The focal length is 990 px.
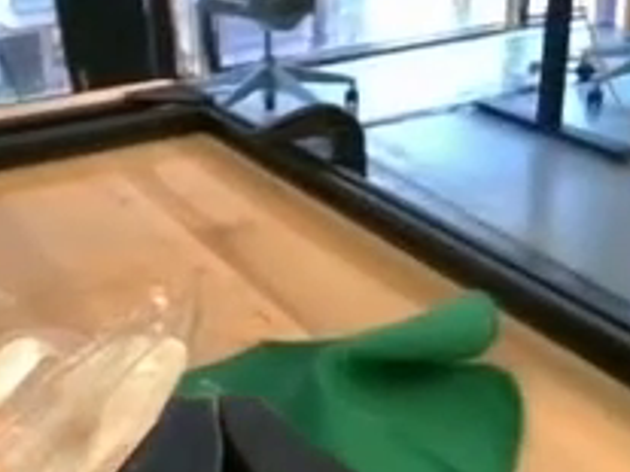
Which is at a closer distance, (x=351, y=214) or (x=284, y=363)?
(x=284, y=363)

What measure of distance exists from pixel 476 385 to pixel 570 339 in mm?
64

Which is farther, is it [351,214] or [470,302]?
[351,214]

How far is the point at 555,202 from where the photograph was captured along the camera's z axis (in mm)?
3115

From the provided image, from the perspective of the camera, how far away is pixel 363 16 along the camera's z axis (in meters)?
4.486

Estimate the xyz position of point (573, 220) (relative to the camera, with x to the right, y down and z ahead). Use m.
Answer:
(0.716, -0.041, 2.985)

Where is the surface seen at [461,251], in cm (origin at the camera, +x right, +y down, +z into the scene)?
(7.7, 0.9, 56.1)

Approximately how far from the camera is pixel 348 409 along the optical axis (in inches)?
16.46

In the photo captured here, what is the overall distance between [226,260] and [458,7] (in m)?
4.284

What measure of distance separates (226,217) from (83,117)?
0.248m

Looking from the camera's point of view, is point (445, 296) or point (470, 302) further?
point (445, 296)

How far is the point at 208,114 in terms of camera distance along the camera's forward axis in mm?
812

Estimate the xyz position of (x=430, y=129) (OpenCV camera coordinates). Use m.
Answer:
(0.411, -0.395, 3.833)

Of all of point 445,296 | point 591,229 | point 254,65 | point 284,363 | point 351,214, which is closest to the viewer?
point 284,363

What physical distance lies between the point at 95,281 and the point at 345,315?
14.7cm

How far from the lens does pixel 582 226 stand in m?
2.934

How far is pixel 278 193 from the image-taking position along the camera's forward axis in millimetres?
689

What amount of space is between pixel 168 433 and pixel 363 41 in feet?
14.827

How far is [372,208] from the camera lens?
62.9cm

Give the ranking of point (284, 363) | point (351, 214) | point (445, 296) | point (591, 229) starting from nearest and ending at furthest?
point (284, 363)
point (445, 296)
point (351, 214)
point (591, 229)

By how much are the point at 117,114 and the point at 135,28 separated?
267.6 cm

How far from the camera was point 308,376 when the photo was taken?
43.5cm

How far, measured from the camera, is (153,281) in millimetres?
560
